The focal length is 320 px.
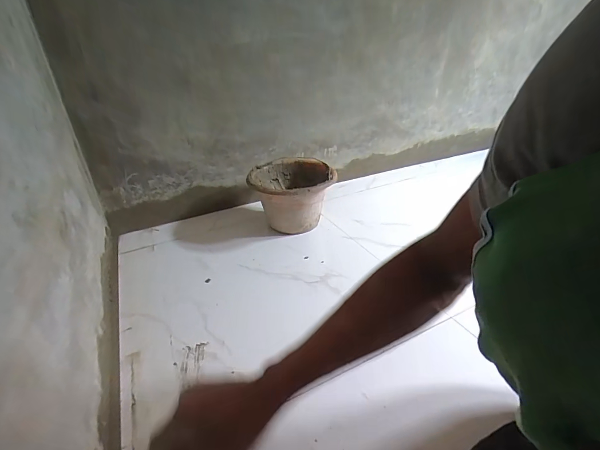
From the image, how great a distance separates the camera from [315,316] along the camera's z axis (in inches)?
26.70

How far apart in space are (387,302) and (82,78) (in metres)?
0.936

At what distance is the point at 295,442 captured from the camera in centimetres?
45.0

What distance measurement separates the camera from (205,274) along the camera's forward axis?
2.635 feet

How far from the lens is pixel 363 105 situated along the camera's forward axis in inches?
51.59

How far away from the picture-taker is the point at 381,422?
0.477 metres

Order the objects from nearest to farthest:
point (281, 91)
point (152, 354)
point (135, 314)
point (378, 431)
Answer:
point (378, 431) < point (152, 354) < point (135, 314) < point (281, 91)

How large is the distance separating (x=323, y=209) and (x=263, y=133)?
33.9cm

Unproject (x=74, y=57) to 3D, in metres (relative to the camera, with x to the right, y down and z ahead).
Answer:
(-0.572, -0.425, 0.812)

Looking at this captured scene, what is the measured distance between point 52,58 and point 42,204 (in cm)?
54.0

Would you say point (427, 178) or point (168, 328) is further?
point (427, 178)

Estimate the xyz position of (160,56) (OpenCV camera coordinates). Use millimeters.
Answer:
(-402, -484, 918)

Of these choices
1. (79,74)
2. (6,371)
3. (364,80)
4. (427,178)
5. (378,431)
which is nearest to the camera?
(6,371)

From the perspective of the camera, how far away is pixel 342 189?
124.9 cm

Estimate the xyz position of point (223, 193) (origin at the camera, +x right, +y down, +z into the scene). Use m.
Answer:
(-0.265, -0.110, 1.110)

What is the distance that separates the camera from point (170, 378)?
555 millimetres

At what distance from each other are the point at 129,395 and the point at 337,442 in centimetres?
34.6

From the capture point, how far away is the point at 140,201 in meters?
1.005

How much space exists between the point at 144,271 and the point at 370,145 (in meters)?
0.965

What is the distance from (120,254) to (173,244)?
147 millimetres

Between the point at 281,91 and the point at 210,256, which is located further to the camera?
the point at 281,91

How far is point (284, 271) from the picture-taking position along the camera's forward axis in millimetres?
806

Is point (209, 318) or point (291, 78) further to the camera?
point (291, 78)
